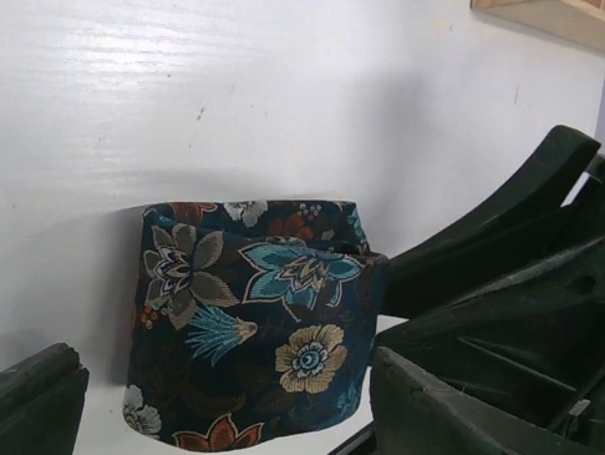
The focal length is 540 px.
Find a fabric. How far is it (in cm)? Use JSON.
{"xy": [262, 272], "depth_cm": 15.3}
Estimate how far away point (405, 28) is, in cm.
29.2
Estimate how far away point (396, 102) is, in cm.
30.0
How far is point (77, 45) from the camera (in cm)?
16.1
